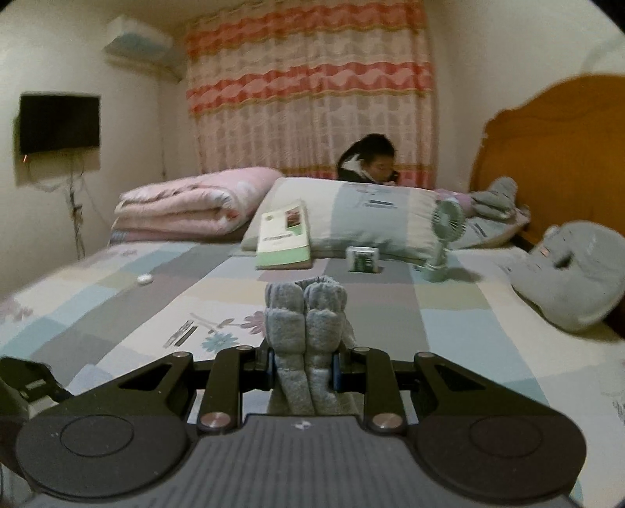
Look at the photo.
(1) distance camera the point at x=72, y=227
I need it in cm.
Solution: About 156.6 cm.
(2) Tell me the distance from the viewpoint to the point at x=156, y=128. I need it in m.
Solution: About 2.352 m.
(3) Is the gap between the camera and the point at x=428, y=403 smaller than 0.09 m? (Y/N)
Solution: Y.
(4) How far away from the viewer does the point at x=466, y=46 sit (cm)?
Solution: About 149.0 cm from the camera.
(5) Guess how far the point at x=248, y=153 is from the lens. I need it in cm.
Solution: It's about 259.8 cm away.
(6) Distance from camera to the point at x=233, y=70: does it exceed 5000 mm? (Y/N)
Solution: N.
